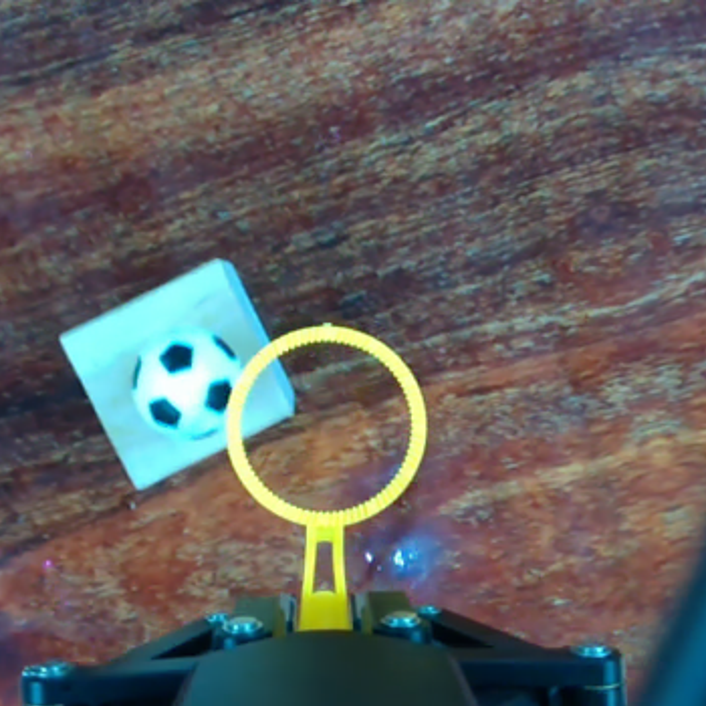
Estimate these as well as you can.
Is the ball neither right of the centre nor in the exact middle of the photo?
A. no B. yes
-> B
Scanning sideways across the image, starting from which edge, left or right, would the ball turn up later?
A. left B. right
-> B
